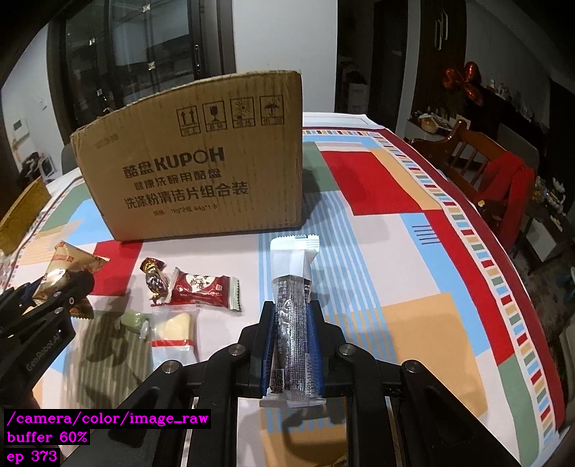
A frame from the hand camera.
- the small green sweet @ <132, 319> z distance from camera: 5.8 inches
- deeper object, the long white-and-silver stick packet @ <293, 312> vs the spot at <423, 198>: the spot at <423, 198>
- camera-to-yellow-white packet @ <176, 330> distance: 5.7 inches
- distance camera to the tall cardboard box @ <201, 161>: 6.2 inches
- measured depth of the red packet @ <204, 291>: 6.3 inches
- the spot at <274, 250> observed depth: 5.4 inches
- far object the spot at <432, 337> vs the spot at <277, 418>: the spot at <432, 337>
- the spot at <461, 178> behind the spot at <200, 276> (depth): 14.2 inches
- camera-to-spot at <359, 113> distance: 112.2 inches
